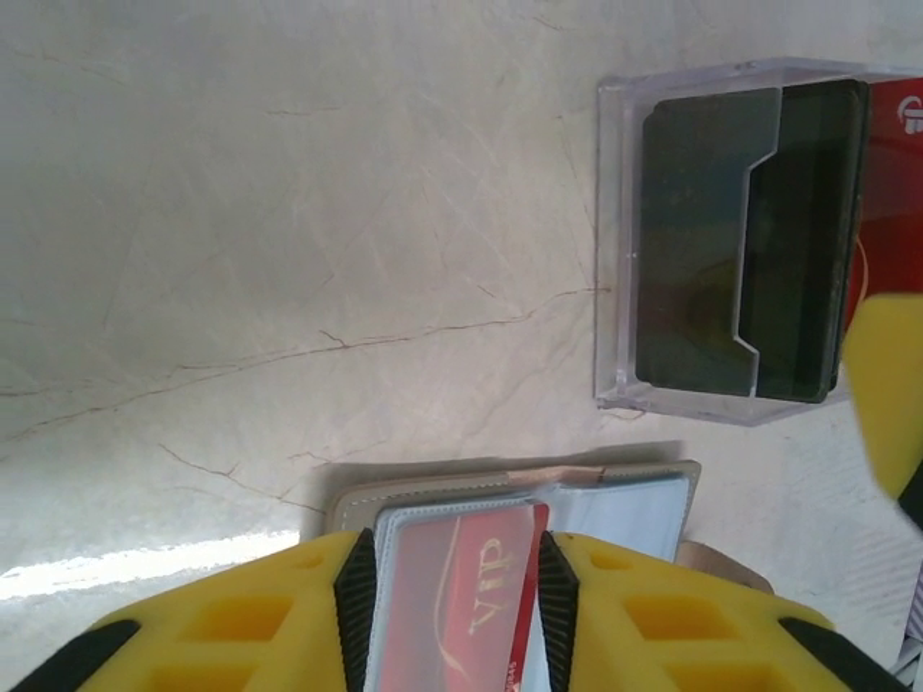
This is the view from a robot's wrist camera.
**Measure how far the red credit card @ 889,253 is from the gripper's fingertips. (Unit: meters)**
0.173

